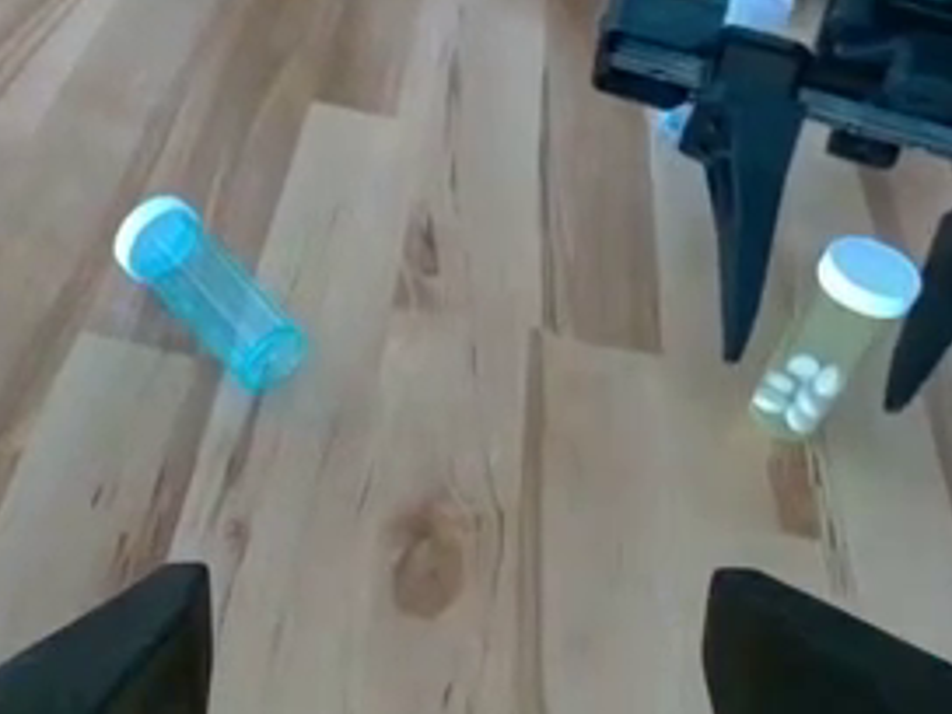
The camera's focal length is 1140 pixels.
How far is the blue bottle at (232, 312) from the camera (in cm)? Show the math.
Physical span ≈ 6.7 cm
Opposite edges: (133, 213), (293, 374)
Span in pixels = √((293 − 133)² + (374 − 213)²) = 227 px
Distance from the camera = focal length × physical span / span in pixels = 1140 × 6.7 / 227 = 33.6 cm
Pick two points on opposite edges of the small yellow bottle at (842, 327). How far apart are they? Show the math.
Physical span ≈ 6.4 cm
Opposite edges: (787, 436), (885, 246)
Span in pixels = √((885 − 787)² + (436 − 246)²) = 214 px
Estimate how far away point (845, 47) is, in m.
0.315
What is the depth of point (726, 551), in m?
0.315
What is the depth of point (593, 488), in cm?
32.2
